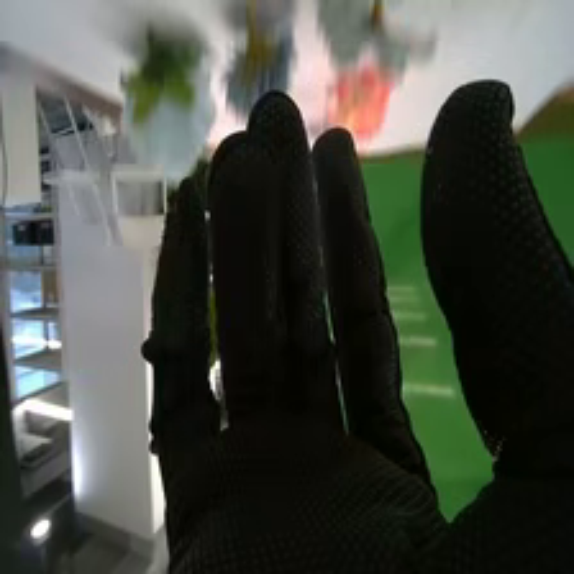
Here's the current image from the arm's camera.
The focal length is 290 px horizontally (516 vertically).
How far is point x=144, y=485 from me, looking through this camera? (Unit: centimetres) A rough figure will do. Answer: The depth is 275 cm.
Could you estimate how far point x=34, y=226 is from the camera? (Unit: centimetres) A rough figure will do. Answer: Estimated at 350 cm.
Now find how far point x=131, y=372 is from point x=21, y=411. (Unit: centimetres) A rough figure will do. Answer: About 273 cm, straight-line.
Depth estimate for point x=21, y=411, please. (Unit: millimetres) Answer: Estimated at 4060 mm.
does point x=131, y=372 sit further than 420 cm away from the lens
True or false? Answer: false
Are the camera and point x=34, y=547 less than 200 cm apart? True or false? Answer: false
